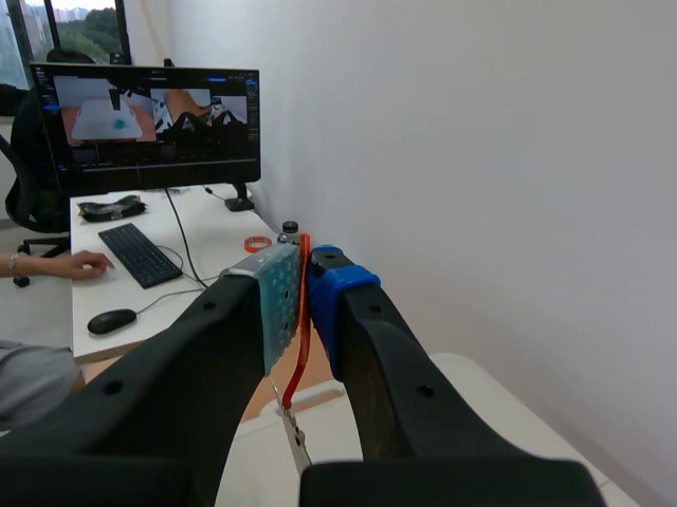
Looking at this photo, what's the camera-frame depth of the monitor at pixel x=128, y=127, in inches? 48.7
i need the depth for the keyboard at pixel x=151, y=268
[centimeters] 121.0
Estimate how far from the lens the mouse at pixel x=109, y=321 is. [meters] 0.975
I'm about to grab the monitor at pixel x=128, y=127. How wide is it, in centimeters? 36.4
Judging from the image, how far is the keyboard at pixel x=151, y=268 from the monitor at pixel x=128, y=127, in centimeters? 43.6
